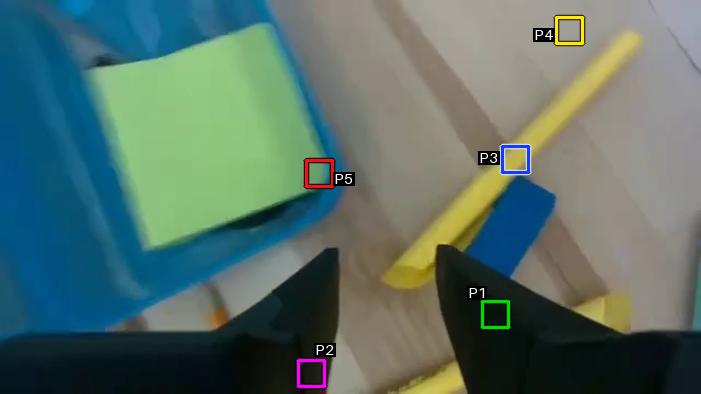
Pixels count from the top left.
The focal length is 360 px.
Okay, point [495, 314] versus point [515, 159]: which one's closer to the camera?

point [495, 314]

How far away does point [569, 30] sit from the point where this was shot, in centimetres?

14.7

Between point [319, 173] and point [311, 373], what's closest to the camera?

point [311, 373]

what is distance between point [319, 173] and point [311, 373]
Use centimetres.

8.6

